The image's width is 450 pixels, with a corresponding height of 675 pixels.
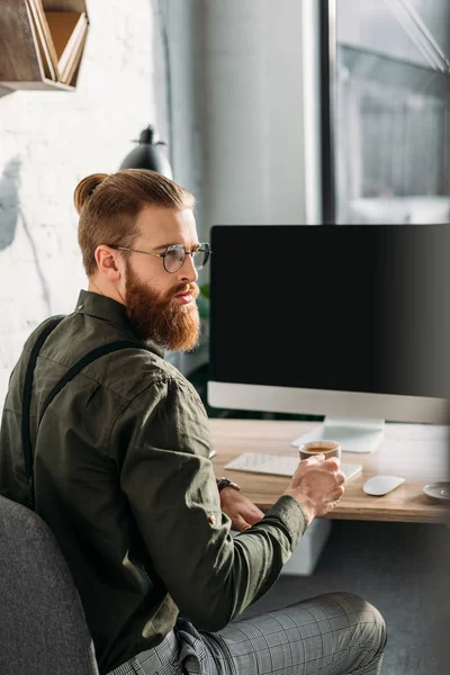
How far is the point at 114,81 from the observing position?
226cm

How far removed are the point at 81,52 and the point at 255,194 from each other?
115 centimetres

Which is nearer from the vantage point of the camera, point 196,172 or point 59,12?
point 59,12

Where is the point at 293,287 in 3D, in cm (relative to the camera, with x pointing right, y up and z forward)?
(15, 11, 182)

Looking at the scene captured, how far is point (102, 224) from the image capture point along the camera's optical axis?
1204 millimetres

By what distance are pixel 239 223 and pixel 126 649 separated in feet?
6.29

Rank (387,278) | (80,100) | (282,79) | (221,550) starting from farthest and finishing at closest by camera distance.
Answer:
(282,79) > (80,100) > (387,278) > (221,550)

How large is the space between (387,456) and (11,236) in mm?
912

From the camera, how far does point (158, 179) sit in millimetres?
1222

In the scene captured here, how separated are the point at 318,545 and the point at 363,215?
3.74ft

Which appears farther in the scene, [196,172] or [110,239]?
[196,172]

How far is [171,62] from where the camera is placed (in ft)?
8.69

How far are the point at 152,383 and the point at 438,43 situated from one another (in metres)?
2.12

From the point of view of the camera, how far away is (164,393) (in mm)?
1094

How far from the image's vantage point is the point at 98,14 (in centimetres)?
216

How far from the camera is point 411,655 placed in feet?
6.89

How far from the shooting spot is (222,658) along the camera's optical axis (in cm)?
131

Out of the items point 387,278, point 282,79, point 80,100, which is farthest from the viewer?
point 282,79

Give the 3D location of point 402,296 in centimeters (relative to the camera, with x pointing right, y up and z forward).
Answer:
(36, 8, 173)

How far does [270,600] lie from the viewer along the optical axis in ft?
7.90

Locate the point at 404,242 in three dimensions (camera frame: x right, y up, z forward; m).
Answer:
(0.36, 0.19, 1.71)

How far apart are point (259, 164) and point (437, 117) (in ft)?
2.00
